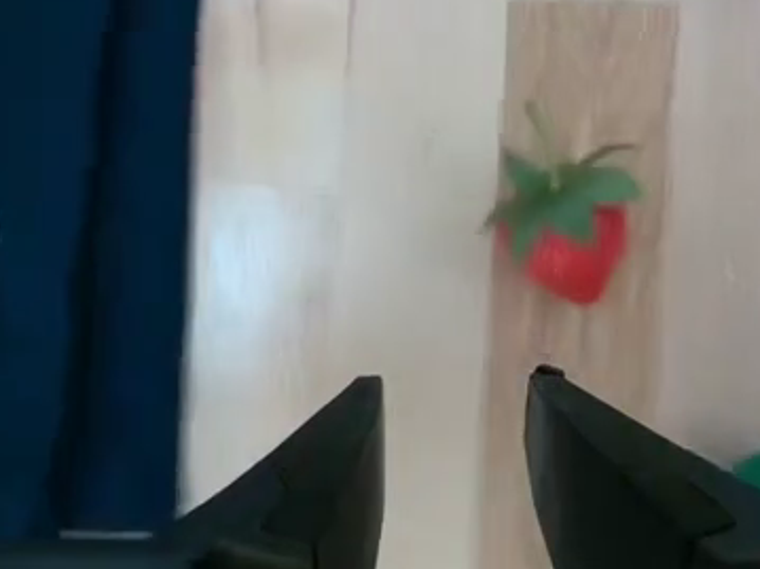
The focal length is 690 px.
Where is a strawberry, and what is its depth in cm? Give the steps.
Pixel: (557, 223)
Opposite edges: (510, 184), (625, 235)
Size in the image = sqrt((625 - 510)^2 + (235 - 184)^2) = 126 px
Physical size: about 3.1 cm
Depth = focal length * physical size / size in the image = 690 * 3.1 / 126 = 17.0 cm
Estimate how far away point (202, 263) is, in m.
0.195
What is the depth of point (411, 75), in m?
0.191
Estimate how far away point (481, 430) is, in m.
0.190
